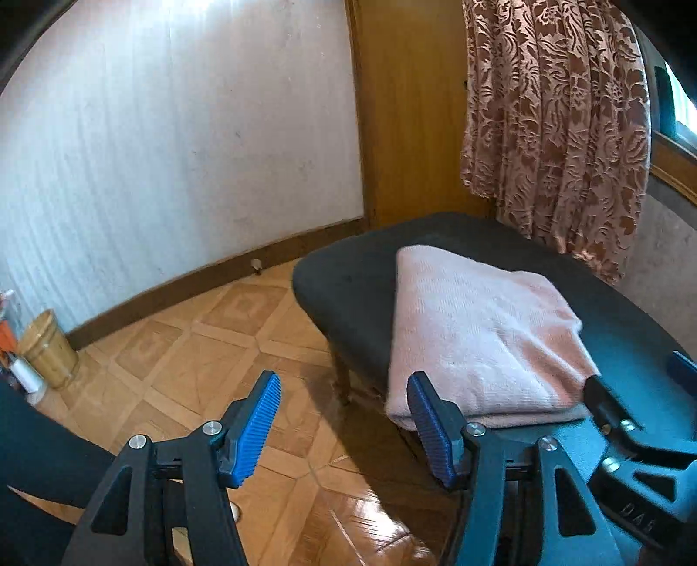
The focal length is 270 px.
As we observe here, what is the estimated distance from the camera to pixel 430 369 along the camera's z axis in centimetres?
23.4

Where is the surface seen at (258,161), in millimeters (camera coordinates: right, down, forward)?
(-473, -765, 1286)

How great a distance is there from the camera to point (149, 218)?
1.114 metres

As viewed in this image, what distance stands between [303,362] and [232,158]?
1.109 m

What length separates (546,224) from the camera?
550 mm

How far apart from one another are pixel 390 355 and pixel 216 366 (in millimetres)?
873

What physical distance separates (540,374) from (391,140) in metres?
1.406

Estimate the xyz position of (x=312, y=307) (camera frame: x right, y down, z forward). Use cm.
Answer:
(-5.9, 1.1, 48.7)

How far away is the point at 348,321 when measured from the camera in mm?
417

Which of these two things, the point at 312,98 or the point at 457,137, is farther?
the point at 312,98

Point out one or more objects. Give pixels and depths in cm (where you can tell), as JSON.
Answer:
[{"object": "white wall", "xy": [174, 131], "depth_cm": 95.8}, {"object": "black padded bench", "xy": [349, 279], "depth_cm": 49.9}, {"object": "wooden bucket", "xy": [48, 348]}, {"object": "pale pink knit garment", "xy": [484, 335], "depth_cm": 25.0}]

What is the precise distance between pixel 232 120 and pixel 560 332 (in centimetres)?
154.5

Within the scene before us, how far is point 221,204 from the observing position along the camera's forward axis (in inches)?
51.21

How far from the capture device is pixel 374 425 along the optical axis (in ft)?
2.514

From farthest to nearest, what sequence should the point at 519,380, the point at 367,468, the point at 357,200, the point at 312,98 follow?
1. the point at 357,200
2. the point at 312,98
3. the point at 367,468
4. the point at 519,380

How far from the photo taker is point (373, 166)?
1.497 metres

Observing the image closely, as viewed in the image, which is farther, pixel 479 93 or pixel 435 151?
pixel 435 151

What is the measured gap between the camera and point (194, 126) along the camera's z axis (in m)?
0.997
